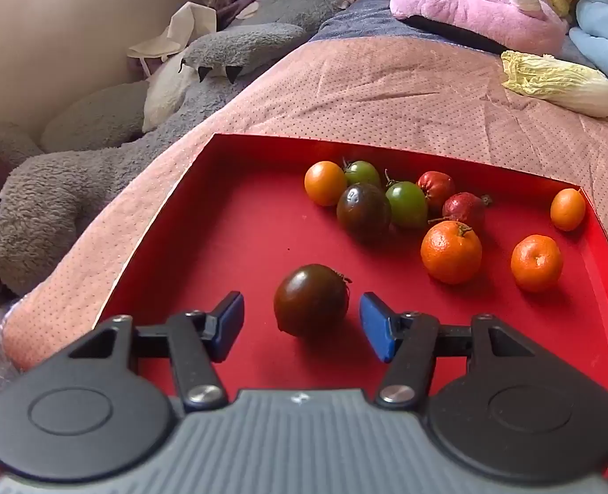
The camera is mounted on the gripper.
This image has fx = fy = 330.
Out of point (x=153, y=25) and point (x=216, y=214), which is closer in? Use a full sentence.
Looking at point (x=153, y=25) and point (x=216, y=214), the camera sits closer to point (x=216, y=214).

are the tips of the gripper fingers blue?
yes, they're blue

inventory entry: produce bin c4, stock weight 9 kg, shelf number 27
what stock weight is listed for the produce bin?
the stock weight listed for the produce bin is 9 kg.

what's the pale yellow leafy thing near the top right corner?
looks like a napa cabbage

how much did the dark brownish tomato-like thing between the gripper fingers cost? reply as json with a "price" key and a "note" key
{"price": null, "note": "can't tell the price from the photo"}

